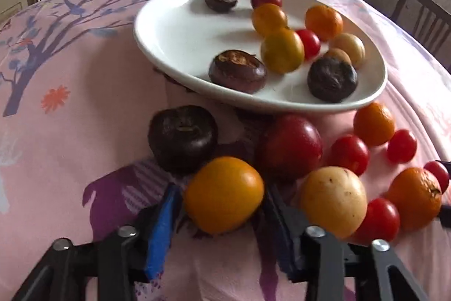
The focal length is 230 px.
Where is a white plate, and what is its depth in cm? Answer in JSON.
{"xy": [179, 34], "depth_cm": 21.3}
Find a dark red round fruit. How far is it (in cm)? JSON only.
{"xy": [289, 148], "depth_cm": 11.6}
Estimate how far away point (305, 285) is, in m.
0.098
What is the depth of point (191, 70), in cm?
17.7
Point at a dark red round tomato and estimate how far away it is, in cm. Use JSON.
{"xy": [349, 152], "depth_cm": 12.4}
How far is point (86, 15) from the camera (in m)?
0.274
